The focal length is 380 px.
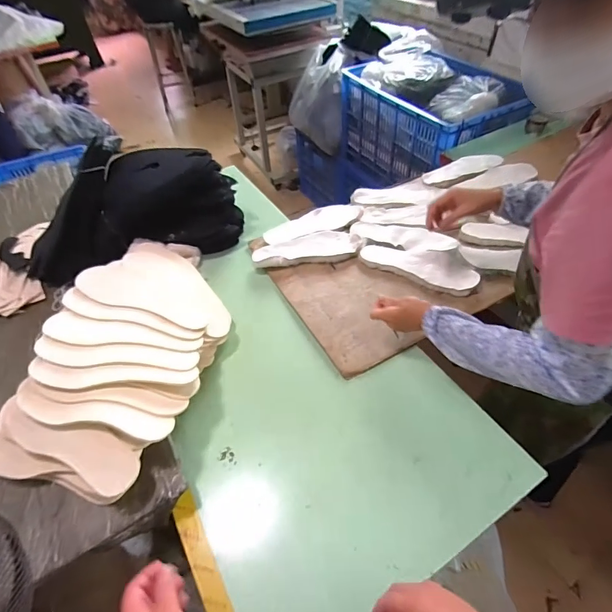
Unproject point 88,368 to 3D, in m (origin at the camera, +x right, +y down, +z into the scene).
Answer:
(-0.363, 0.104, 0.633)

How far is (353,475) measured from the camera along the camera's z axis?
1.991ft

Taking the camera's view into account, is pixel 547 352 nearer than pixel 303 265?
Yes

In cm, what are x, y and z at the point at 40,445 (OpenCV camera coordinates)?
(-40.1, 21.1, 57.3)

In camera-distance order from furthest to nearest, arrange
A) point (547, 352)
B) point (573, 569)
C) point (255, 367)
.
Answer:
1. point (573, 569)
2. point (255, 367)
3. point (547, 352)

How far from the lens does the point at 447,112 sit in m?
1.34

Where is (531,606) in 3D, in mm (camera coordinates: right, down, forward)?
(627, 835, 1055)

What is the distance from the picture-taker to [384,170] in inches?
62.84

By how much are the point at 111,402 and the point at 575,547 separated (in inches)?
52.25

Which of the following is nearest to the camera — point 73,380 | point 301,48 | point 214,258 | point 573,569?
point 73,380

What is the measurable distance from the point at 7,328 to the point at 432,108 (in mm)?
1490

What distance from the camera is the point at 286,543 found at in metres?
0.56

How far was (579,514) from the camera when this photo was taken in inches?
44.85

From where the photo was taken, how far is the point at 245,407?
0.71 metres

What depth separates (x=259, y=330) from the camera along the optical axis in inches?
32.26

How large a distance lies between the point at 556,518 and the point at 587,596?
0.617 ft

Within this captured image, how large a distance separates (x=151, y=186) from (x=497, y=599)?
1.19m

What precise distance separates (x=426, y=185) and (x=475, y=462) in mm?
762

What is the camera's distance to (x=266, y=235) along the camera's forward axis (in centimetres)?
97.3

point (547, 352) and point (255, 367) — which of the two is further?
point (255, 367)

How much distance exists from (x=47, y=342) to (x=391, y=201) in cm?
87.0

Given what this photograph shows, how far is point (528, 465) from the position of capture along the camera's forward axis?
0.59 metres

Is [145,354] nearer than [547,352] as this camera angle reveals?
No
